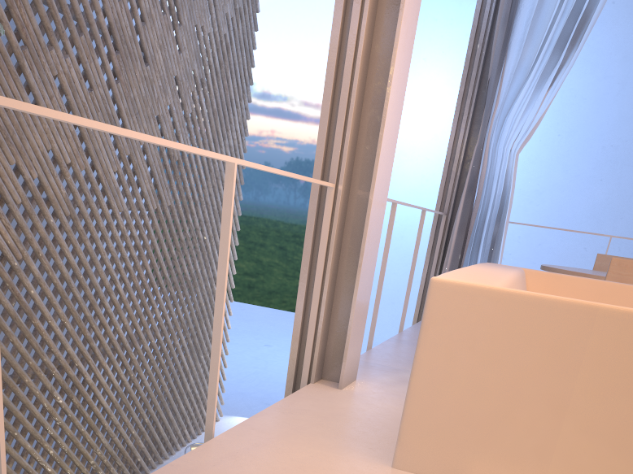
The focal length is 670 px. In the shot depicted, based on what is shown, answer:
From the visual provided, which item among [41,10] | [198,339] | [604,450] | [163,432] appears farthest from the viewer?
[198,339]

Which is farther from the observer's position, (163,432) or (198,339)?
(198,339)

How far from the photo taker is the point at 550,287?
2.05m

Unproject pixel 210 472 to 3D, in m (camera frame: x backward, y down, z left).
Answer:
(-1.07, 0.37, 0.18)

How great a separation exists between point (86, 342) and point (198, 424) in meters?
1.90

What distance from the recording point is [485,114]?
3.38 m

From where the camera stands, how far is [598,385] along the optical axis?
1.11m

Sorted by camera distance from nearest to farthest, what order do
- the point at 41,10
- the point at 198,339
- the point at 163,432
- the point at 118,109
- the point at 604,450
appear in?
the point at 604,450 < the point at 41,10 < the point at 118,109 < the point at 163,432 < the point at 198,339

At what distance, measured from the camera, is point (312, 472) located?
1.13 meters

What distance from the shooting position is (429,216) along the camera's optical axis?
32.3 ft

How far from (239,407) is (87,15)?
3.74 metres

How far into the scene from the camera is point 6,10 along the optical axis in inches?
120

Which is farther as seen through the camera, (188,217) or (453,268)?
(188,217)

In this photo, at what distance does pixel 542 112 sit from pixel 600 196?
6.23 m

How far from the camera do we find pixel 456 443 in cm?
118

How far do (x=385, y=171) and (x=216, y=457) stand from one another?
3.02 ft

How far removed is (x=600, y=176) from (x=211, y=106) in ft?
19.1

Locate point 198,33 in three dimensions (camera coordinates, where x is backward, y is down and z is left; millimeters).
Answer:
(-4759, -1118, 716)

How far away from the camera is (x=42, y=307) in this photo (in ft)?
10.3

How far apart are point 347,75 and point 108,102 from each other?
2.21 metres

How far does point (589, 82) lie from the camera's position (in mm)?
9304

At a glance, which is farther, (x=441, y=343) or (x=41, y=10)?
(x=41, y=10)

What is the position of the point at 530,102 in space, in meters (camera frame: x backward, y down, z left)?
(-3.47, -0.54, -0.94)
